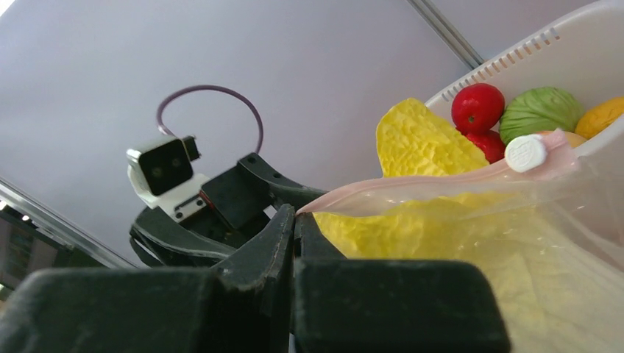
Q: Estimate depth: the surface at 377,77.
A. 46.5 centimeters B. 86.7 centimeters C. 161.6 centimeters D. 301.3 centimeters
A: B
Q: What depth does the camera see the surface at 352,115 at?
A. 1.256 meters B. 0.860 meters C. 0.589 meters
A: B
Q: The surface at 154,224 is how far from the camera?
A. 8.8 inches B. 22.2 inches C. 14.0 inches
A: A
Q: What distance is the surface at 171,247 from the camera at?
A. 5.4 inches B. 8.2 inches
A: B
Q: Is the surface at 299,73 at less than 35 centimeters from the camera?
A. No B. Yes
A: A
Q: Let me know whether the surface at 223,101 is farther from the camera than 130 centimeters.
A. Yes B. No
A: B
